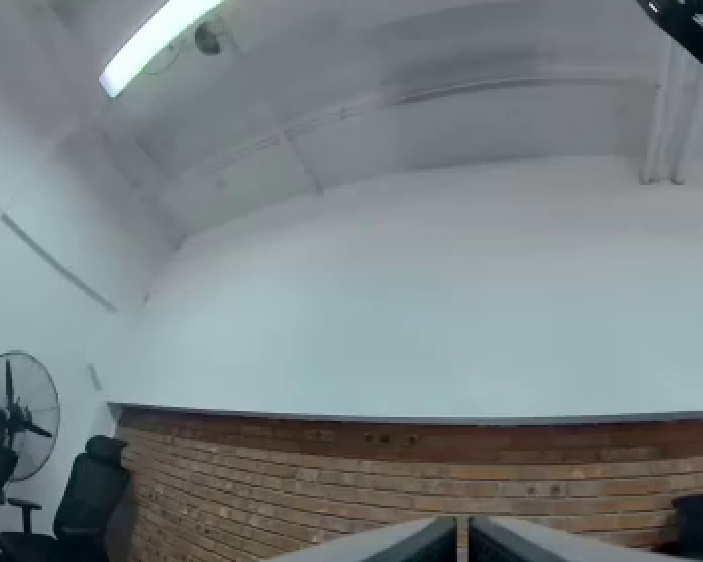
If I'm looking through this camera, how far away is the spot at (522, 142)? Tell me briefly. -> 1.68 metres from the camera.
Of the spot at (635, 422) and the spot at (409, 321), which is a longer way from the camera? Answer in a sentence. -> The spot at (409, 321) is farther.
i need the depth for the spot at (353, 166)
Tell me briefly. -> About 2.25 metres from the camera.
